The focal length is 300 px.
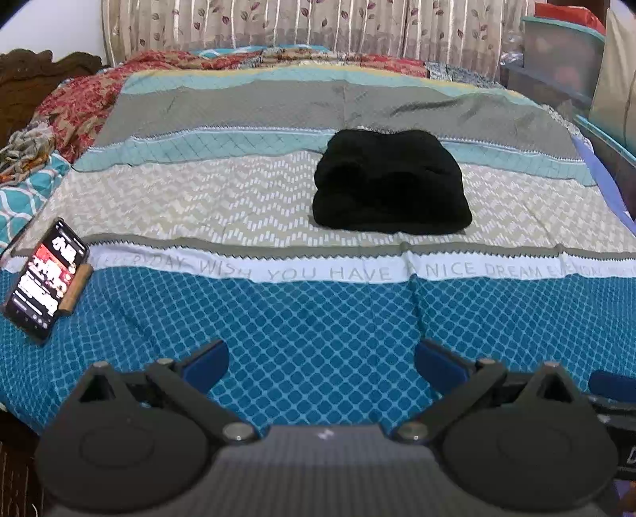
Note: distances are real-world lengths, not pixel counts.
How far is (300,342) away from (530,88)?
1325 millimetres

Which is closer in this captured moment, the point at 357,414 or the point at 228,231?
the point at 357,414

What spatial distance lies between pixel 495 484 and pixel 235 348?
232 mm

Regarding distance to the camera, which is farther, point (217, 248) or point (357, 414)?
point (217, 248)

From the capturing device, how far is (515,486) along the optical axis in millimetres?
36

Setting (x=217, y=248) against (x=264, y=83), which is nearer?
(x=217, y=248)

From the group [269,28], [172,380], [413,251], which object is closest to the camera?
[172,380]

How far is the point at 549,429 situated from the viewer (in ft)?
0.157

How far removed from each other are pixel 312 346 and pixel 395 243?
0.168 m

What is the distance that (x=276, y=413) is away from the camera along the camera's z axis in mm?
198

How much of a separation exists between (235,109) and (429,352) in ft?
2.134

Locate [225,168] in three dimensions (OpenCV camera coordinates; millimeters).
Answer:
(-175, -184, 478)

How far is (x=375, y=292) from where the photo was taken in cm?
28.8

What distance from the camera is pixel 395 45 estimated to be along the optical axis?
1002mm

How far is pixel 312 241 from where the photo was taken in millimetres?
343

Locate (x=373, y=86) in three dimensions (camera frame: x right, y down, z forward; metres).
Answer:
(0.119, -0.458, 0.619)

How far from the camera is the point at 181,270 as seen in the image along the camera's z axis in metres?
0.298

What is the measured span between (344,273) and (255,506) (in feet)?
0.893

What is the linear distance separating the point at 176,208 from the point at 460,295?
0.383 metres

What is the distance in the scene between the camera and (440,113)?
1.879 ft

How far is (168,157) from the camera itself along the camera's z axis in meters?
0.518

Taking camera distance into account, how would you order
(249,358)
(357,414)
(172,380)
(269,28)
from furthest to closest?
(269,28) > (249,358) > (357,414) > (172,380)

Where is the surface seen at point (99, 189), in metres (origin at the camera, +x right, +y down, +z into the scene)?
(-0.456, -0.169, 0.451)
